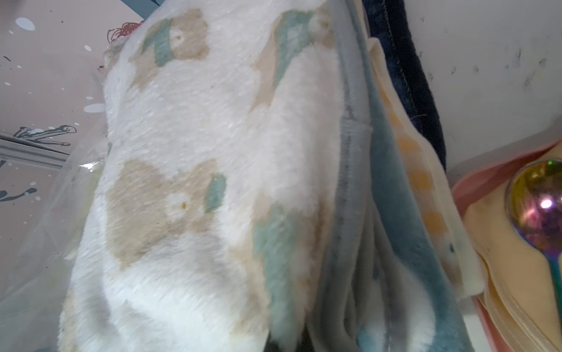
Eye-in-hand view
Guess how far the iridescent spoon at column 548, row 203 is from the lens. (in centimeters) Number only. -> 14.8
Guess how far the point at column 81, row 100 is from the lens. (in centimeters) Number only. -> 59.4
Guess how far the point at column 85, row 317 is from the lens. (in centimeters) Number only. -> 16.2
